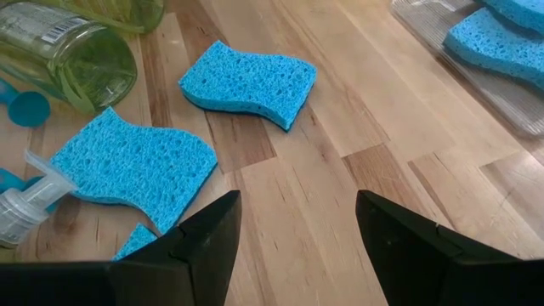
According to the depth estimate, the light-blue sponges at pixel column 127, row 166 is eight inches from the camera.
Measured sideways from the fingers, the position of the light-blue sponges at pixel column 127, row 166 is five inches left.
